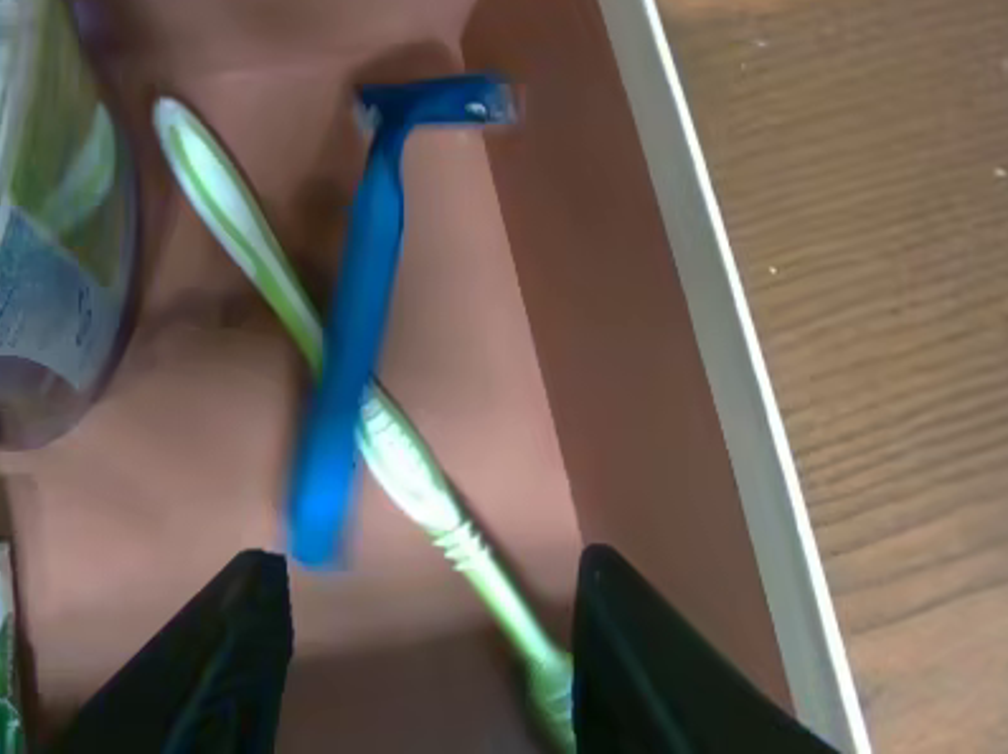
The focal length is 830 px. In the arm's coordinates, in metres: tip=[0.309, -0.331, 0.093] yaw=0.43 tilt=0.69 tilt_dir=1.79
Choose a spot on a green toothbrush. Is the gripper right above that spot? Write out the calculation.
Green toothbrush: pixel (412, 478)
Spot straight below the gripper: (332, 538)
Offset right in the picture ≈ 0.019 m
Offset up in the picture ≈ 0.012 m
Picture right, in the arm's axes = (cos(yaw), sin(yaw)) = (cos(0.43), sin(0.43)) = (0.909, 0.417)
Picture up, in the arm's axes = (-sin(yaw), cos(yaw)) = (-0.417, 0.909)
Move = offset right × picture right + offset up × picture up = 0.019 × (0.909, 0.417) + 0.012 × (-0.417, 0.909) = (0.012, 0.019) m
New position = tip + move = (0.309, -0.331) + (0.012, 0.019) = (0.321, -0.312) m
Length of the move = √(0.012² + 0.019²) = 0.022 m
Lined up (within 0.02 m)? 0.022 ≥ 0.02, so no
